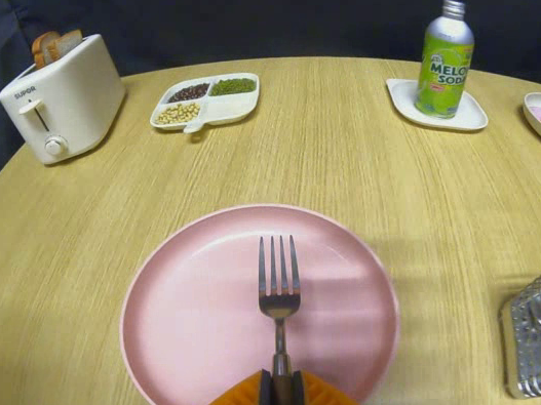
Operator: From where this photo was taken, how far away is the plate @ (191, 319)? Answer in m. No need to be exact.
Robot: Approx. 0.25 meters
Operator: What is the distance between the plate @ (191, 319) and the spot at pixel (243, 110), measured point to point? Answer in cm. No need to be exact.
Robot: Approx. 33 centimeters
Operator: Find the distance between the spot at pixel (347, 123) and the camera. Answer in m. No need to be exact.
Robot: Approx. 0.43 meters
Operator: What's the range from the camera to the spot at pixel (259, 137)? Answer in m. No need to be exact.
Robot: Approx. 0.43 meters
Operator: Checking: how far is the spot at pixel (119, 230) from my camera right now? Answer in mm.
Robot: Approx. 339 millimeters
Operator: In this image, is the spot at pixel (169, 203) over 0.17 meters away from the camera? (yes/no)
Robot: Yes
